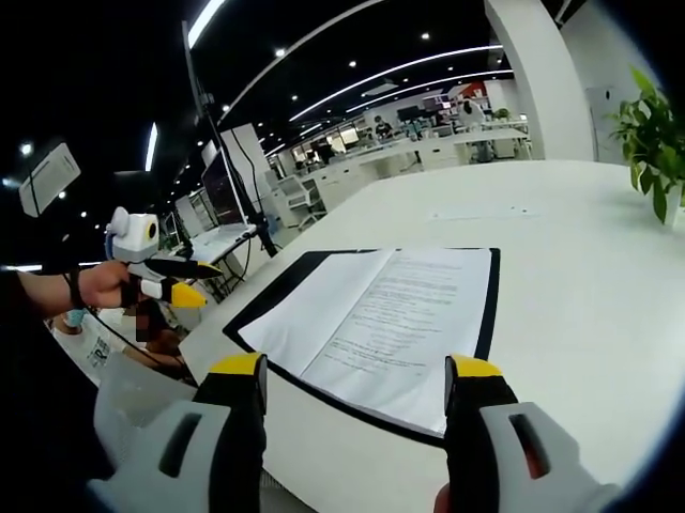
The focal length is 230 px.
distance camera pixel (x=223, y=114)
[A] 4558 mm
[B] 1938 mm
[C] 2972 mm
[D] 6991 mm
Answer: [C]
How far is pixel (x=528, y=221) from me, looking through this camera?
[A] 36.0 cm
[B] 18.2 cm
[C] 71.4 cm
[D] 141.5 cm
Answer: [A]
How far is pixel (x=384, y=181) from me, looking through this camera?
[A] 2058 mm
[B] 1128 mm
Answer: [B]
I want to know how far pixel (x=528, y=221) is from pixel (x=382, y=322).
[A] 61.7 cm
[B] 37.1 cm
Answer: [B]
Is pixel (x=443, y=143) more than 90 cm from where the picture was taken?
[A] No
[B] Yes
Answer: [B]
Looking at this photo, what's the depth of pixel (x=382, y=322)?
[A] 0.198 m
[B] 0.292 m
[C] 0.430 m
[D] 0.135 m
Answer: [B]
